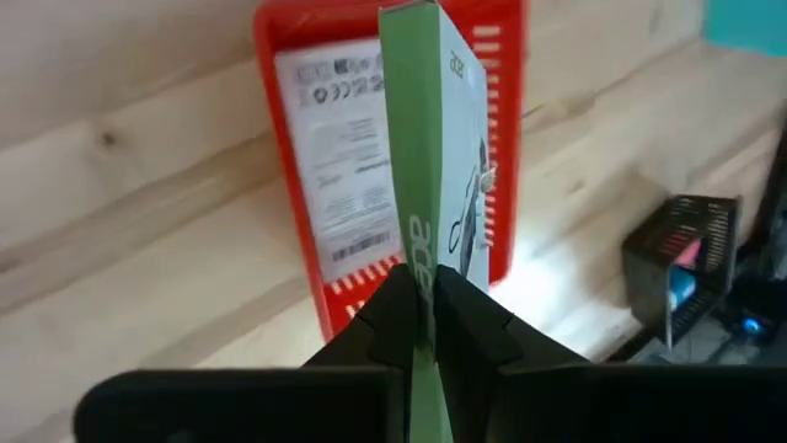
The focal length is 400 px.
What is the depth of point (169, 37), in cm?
16.8
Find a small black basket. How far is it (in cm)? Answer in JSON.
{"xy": [692, 217], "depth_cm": 38.5}
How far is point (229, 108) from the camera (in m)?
0.183
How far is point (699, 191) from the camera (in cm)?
44.5
